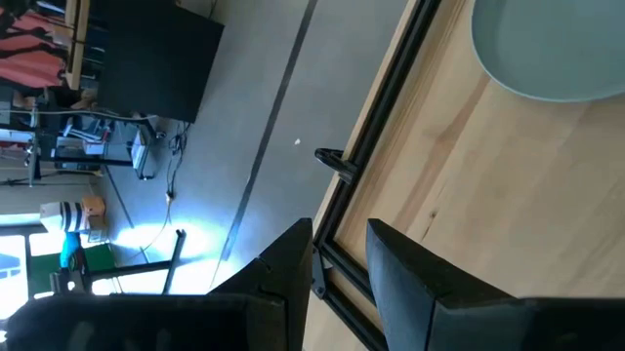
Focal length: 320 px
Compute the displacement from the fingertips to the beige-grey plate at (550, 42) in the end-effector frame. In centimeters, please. 21.1 centimetres right, 7.5 centimetres up and 22.4 centimetres forward to get there.
